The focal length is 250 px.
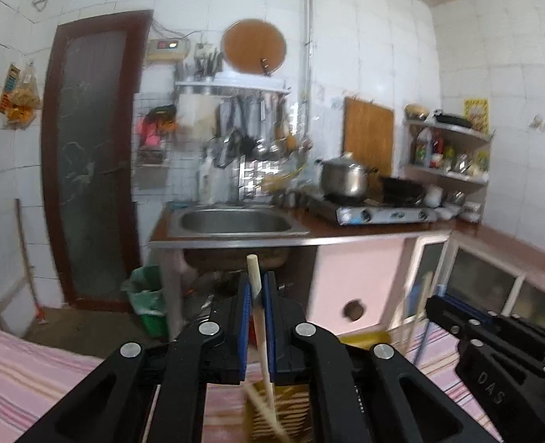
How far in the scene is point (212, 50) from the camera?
3.548ft

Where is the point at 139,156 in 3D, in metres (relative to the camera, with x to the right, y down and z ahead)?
(-0.618, -0.307, 1.034)

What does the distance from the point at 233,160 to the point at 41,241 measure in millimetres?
1333

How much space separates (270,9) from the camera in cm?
110.8

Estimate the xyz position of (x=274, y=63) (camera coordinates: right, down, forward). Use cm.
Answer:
(2.2, -87.5, 120.6)

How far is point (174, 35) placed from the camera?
3.285ft

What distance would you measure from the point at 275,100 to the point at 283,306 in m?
1.335

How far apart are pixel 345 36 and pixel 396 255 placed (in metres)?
1.400

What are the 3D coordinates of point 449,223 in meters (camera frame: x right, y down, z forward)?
(1.131, 0.018, 1.318)

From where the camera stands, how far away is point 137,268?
1.196 meters

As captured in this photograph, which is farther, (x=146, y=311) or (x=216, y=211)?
(x=216, y=211)

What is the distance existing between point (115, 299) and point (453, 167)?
8.058ft

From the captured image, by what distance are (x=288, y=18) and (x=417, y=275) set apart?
1.660 meters

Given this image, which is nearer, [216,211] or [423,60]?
[216,211]

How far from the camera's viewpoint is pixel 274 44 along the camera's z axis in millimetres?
1168

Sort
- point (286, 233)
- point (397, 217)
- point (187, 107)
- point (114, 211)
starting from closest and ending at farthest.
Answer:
point (286, 233) < point (187, 107) < point (397, 217) < point (114, 211)

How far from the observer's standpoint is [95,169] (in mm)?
1114

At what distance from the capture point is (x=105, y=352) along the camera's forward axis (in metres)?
1.003

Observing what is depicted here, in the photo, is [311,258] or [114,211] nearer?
[311,258]

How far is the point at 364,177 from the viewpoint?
110.4 centimetres

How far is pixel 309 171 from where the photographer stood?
56.20 inches

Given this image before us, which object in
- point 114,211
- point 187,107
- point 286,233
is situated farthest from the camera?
point 114,211

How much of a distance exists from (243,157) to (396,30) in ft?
5.410
